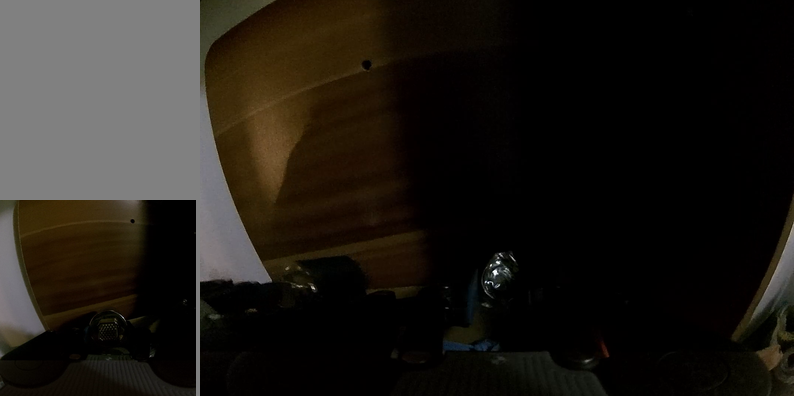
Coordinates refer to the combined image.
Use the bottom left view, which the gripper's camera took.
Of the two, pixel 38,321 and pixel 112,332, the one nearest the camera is pixel 112,332.
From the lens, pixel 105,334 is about 11.9 cm away.
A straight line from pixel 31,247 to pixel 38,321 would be 11.1 cm long.
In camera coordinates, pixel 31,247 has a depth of 11.2 cm.
